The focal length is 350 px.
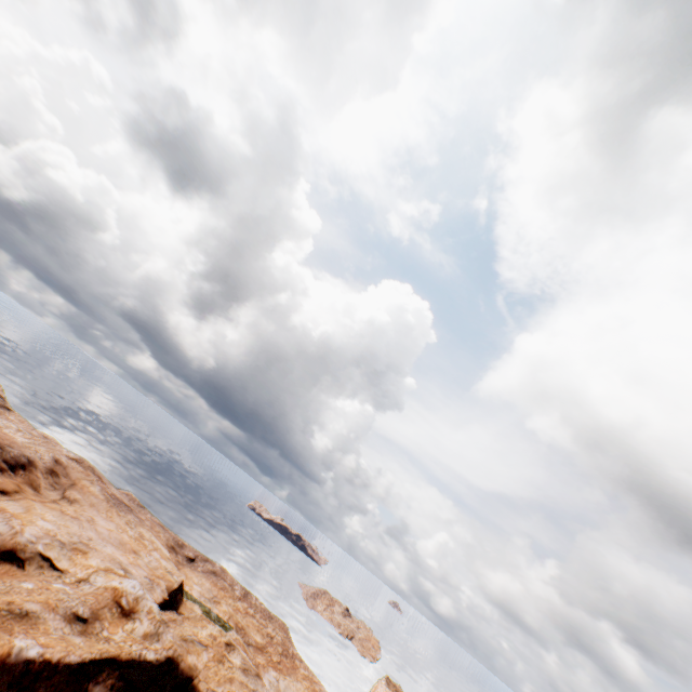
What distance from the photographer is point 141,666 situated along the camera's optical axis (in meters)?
18.2

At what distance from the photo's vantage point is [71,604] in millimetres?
18297

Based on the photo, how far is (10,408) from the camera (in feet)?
111

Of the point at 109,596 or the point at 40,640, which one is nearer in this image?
the point at 40,640

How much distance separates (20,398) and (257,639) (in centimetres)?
7672

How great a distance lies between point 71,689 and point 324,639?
267 feet

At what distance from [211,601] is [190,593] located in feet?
10.5

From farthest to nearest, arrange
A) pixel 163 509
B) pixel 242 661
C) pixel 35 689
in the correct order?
pixel 163 509 → pixel 242 661 → pixel 35 689

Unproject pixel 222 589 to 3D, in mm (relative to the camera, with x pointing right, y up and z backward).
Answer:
(-14693, -28936, -41062)

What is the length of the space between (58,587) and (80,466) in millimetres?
15313

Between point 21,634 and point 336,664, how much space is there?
76526mm

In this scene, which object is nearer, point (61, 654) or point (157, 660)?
point (61, 654)

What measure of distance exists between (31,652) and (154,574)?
14.7 m

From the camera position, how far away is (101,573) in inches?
890

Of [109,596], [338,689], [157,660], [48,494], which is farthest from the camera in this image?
[338,689]

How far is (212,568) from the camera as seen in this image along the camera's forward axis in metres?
43.2

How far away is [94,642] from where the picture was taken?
56.9 feet

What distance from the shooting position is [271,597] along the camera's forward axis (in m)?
78.3

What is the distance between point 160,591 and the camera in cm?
2731

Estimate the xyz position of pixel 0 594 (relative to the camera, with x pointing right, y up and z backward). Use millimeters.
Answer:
(-16474, -11834, -16500)

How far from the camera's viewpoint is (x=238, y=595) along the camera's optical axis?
43.0 metres

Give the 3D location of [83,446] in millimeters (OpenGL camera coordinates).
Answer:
(-60009, -22890, -79188)

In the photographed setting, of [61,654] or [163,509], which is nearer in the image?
[61,654]
